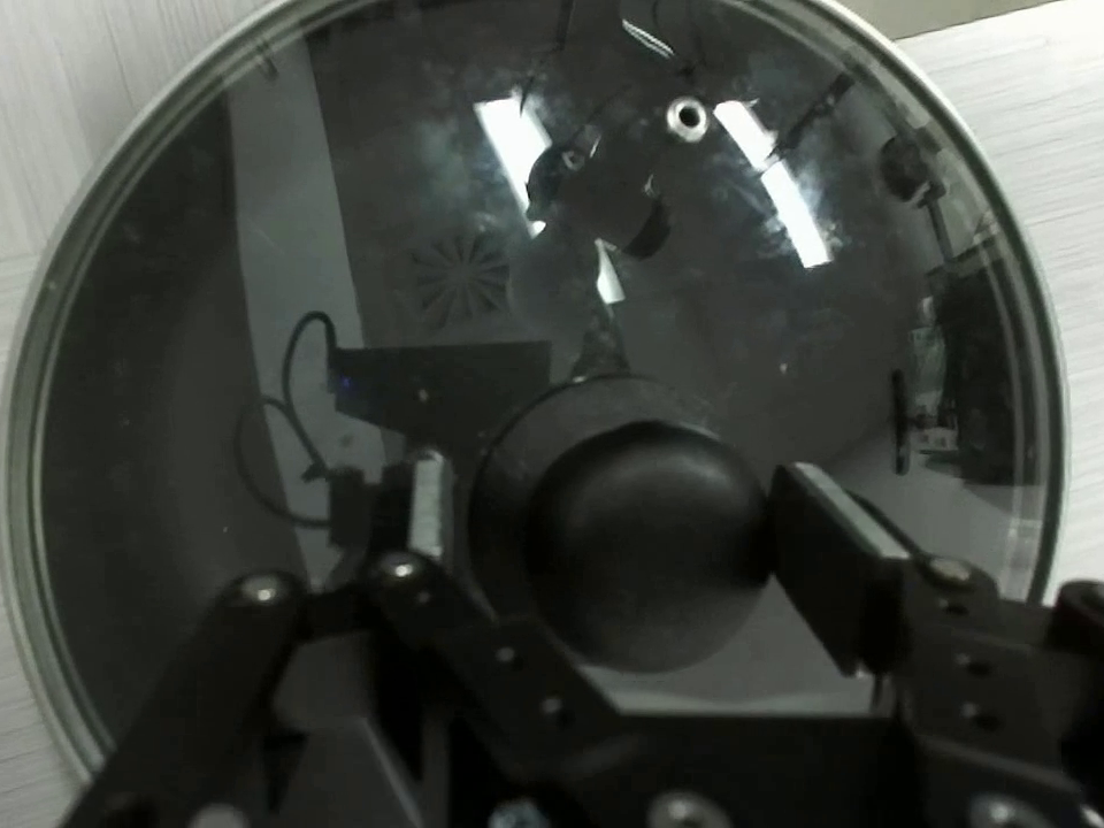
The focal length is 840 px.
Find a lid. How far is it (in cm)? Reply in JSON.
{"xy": [661, 188], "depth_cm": 18.1}
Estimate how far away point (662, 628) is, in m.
0.151
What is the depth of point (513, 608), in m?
0.160
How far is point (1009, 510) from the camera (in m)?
0.204
